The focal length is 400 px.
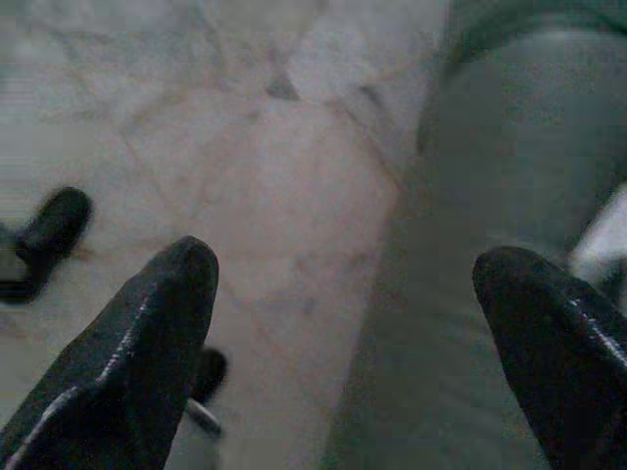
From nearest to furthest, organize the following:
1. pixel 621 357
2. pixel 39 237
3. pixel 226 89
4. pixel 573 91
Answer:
pixel 621 357 → pixel 573 91 → pixel 39 237 → pixel 226 89

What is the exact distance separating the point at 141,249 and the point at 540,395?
2.147ft

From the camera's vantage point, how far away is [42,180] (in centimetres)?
62.9

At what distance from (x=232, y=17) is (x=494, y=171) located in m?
0.59

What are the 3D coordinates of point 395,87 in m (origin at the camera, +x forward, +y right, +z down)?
(0.736, 0.154, -0.268)

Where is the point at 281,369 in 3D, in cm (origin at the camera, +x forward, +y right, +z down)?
(66.7, -5.3, 23.5)

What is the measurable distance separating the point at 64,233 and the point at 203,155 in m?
0.25

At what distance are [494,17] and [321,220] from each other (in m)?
0.41

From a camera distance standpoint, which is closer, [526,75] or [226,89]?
[526,75]

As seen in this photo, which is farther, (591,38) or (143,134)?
(143,134)

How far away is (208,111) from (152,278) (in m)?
0.66

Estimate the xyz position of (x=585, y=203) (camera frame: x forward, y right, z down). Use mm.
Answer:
(260, 181, -19)

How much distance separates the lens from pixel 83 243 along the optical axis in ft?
2.07

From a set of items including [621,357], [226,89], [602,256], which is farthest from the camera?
[226,89]

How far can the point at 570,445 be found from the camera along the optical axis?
69 mm

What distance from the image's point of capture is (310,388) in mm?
672

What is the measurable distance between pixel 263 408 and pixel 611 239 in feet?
1.89

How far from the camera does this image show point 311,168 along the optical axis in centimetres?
69.8

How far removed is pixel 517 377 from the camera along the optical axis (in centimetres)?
8.4

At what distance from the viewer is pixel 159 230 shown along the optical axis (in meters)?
0.65

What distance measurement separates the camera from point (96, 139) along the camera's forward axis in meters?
0.65

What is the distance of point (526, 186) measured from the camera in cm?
27.7

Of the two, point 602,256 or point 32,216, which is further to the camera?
point 32,216
